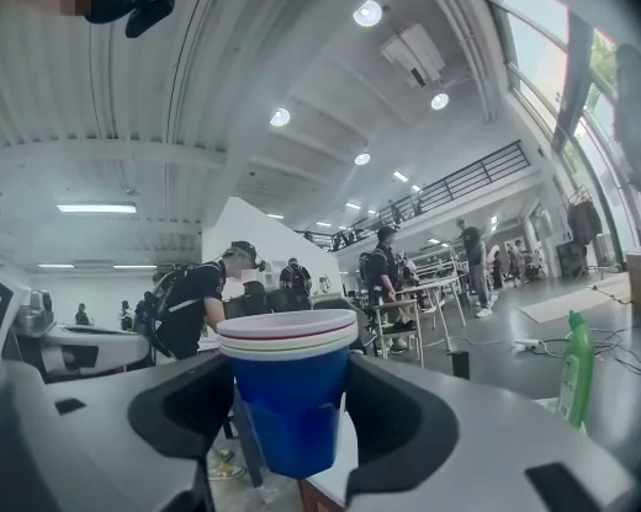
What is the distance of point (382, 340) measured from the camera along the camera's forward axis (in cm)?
161.4

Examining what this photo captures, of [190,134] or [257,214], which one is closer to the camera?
[190,134]

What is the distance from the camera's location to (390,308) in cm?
158.4

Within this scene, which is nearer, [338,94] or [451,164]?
[338,94]

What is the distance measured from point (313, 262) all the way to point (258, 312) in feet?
10.555

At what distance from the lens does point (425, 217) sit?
16.976ft

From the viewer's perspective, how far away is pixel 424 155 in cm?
512.7

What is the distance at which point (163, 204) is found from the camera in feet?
7.495

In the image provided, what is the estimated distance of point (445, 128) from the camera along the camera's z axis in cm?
442.4

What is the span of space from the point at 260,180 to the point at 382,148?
15.063 ft

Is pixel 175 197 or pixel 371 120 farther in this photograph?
pixel 371 120

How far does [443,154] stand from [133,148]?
6.843 metres

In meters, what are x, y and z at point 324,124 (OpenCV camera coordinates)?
(0.233, -4.061, 5.153)

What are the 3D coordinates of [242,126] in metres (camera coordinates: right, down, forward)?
(-0.684, -1.215, 1.428)

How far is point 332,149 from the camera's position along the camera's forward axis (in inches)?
240.65

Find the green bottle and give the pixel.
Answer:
(575,369)

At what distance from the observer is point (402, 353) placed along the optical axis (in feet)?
6.502

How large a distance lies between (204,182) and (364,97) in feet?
16.042
